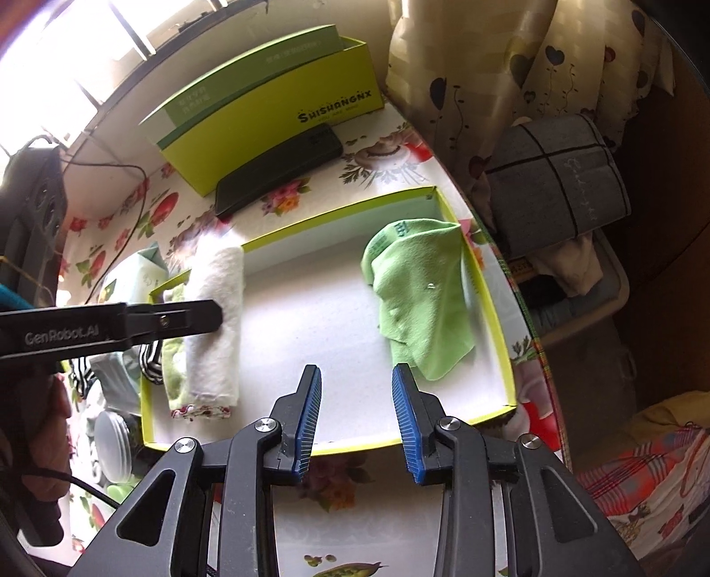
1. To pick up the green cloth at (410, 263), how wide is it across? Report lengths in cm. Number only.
5.2
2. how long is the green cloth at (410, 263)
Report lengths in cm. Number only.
9.4
